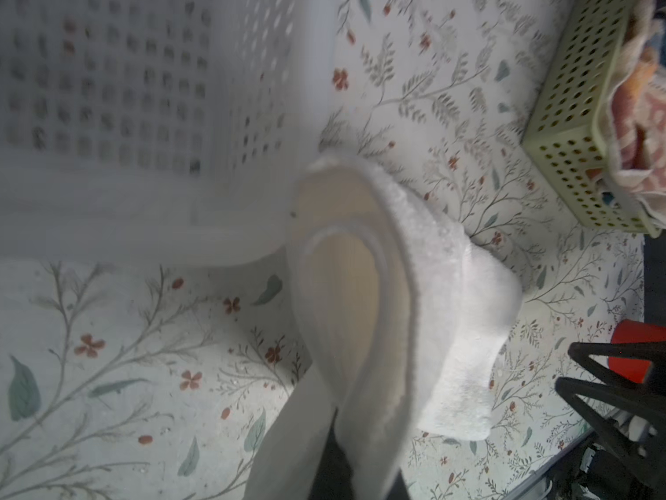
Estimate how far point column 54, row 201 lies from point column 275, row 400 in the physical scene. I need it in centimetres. 18.9 cm
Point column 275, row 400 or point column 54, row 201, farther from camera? Point column 275, row 400
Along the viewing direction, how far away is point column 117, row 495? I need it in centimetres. 20.4 cm
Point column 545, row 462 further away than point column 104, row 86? Yes
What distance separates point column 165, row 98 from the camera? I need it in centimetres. 20.5 cm
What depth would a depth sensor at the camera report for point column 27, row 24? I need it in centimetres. 17.8 cm
